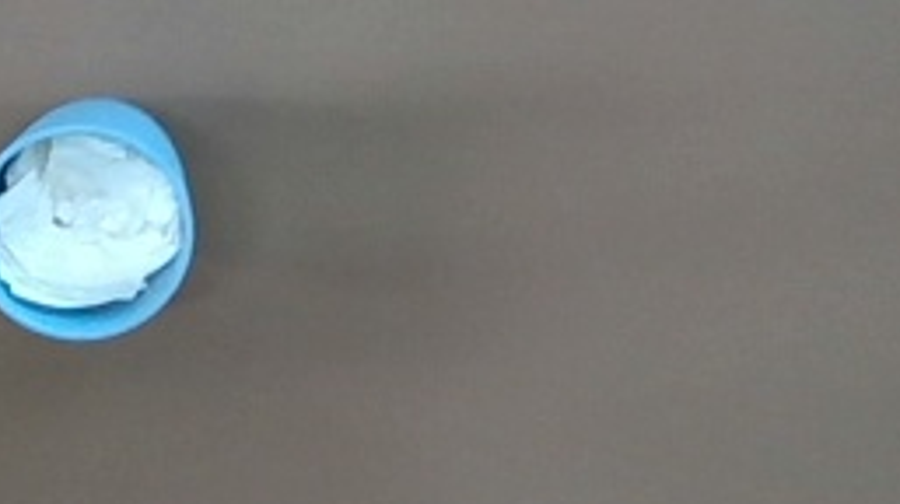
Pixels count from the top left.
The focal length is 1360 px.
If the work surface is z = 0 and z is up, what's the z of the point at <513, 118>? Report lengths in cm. Its height is 0.0 centimeters.
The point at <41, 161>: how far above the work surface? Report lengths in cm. Its height is 7.6 centimeters.
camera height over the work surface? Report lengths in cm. It's 56.5 centimeters up.
